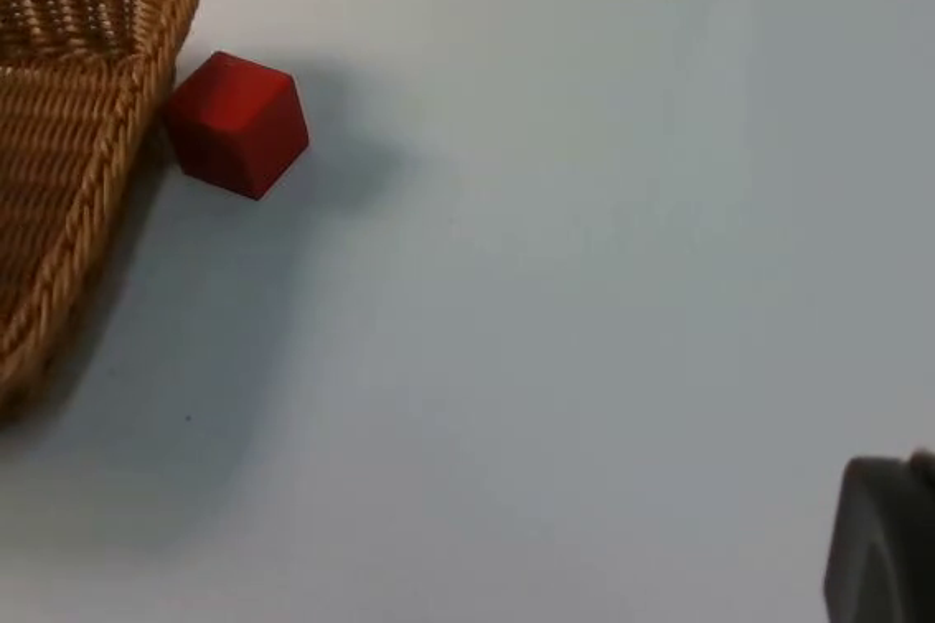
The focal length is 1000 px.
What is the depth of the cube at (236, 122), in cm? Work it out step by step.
Actual span ≈ 7.6 cm
Edges: (189, 176), (282, 73)
Apparent span = √((282 − 189)² + (176 − 73)²) = 139 px
Distance from the camera = focal length × actual span ÷ apparent span = 1000 × 7.6 ÷ 139 = 54.7 cm
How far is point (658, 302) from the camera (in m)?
0.480
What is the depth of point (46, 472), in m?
0.429
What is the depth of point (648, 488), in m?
0.416
